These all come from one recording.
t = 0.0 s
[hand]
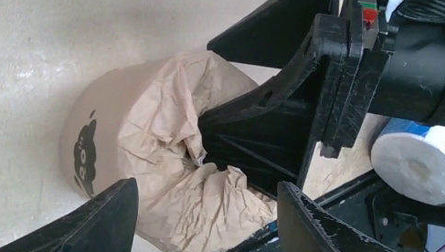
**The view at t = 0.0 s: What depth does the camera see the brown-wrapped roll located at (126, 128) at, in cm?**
17.9 cm

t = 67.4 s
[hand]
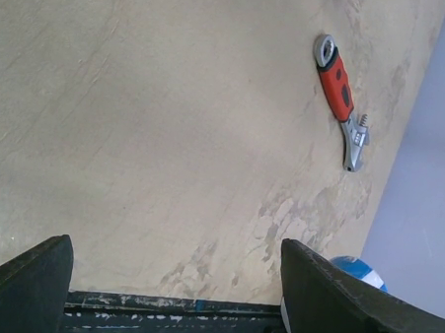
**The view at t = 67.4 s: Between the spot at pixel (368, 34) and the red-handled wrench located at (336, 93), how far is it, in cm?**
13.0 cm

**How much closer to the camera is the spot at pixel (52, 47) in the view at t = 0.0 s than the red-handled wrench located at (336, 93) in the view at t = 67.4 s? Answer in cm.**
24.8 cm

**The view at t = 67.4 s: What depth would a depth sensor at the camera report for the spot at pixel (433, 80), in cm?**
92.8 cm

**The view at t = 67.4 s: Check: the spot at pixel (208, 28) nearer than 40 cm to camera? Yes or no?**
yes

